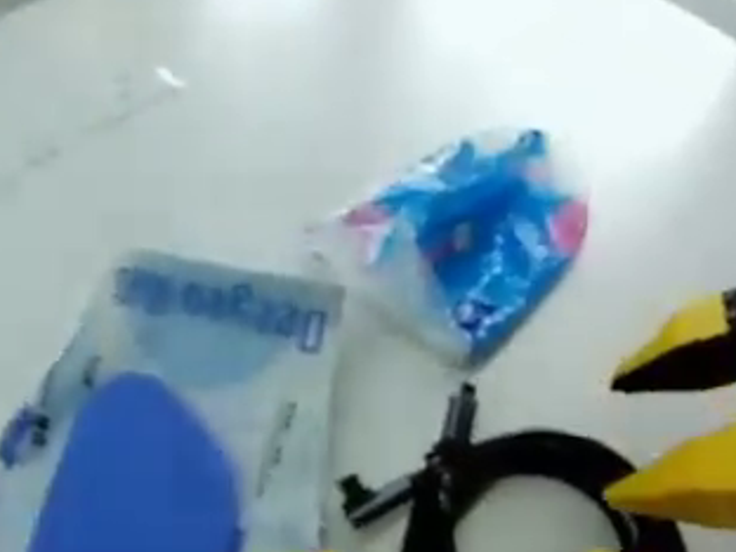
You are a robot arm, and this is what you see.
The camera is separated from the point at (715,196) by thirty-five centimetres.
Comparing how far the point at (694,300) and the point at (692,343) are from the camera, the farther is the point at (694,300).
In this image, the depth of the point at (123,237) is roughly twenty-four centimetres.
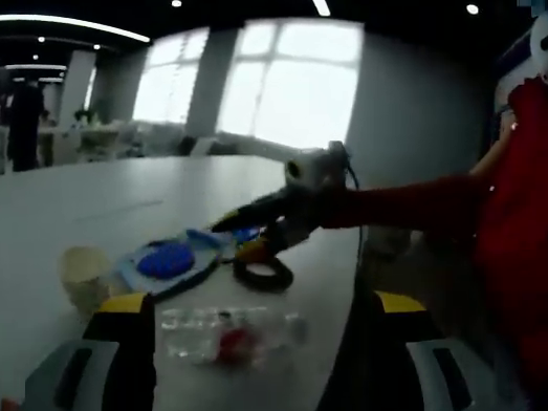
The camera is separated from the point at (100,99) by four hundred twenty-five centimetres.
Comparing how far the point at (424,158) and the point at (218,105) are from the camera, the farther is the point at (218,105).
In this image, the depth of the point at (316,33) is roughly two hundred sixteen centimetres.
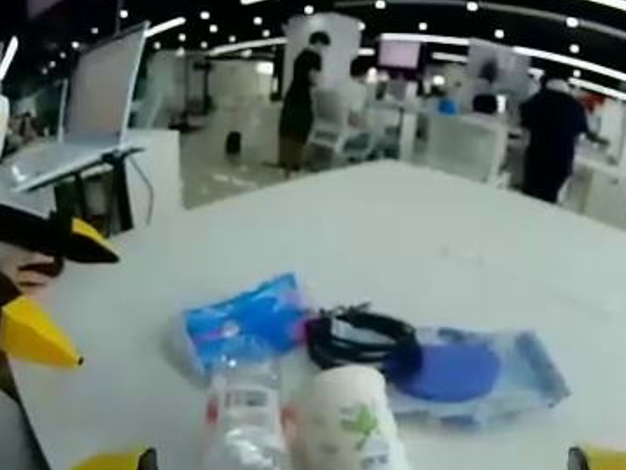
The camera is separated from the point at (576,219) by eighty-three centimetres.
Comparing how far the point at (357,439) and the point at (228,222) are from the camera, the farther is the point at (228,222).
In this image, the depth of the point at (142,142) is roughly one hundred eighty-five centimetres.
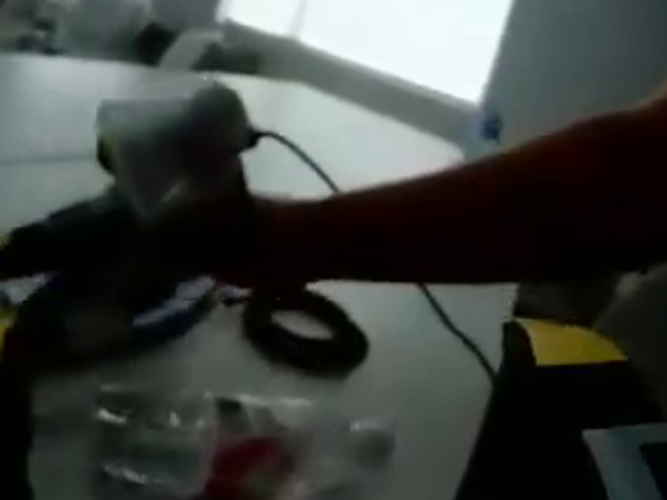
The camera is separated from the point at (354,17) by two hundred fifty-three centimetres.
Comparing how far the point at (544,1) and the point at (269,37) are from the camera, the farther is the point at (269,37).
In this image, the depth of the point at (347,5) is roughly two hundred fifty-two centimetres.
